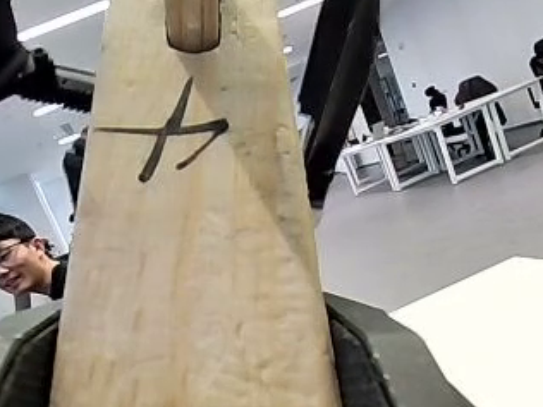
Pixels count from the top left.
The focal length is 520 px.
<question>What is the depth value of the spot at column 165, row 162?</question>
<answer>0.096m.</answer>
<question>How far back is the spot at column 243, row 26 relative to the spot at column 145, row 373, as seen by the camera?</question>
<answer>0.045m.</answer>
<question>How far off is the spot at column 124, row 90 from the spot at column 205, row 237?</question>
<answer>0.038m.</answer>
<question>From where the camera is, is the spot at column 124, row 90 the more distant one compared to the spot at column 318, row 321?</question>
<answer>Yes.</answer>
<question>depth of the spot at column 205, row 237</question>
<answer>0.087m.</answer>
